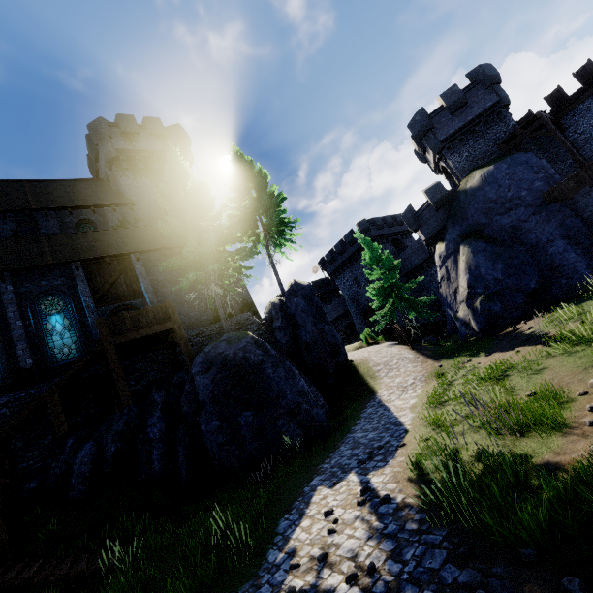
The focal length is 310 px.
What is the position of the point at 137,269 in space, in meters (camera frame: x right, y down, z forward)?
(-9.44, -1.58, 18.44)

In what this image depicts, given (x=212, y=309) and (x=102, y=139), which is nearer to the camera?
(x=212, y=309)

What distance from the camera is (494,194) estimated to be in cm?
2064

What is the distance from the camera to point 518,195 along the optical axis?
1944cm

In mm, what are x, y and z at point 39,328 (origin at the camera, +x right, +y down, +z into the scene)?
(-12619, 1591, 15325)

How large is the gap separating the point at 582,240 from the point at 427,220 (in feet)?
36.4

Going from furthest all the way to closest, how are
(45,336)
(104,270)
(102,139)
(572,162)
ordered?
(102,139)
(572,162)
(104,270)
(45,336)

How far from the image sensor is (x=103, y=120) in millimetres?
24960

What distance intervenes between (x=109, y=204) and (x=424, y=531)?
25.7m

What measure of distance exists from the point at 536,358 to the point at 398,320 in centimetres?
3150

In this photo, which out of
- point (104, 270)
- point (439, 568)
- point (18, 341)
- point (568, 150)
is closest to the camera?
point (439, 568)

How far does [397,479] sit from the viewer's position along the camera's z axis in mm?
7179

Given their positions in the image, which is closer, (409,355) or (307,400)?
(307,400)

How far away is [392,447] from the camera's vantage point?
9210mm

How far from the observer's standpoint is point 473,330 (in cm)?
2053

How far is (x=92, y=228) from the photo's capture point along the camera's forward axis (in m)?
22.0

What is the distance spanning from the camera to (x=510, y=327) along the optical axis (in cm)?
1721

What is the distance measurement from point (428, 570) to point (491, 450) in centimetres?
285

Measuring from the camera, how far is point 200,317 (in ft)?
63.8

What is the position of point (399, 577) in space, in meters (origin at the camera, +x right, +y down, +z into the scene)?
(1.45, 3.95, 4.39)

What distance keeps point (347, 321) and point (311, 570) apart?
49.7 meters

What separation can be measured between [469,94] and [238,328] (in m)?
25.2
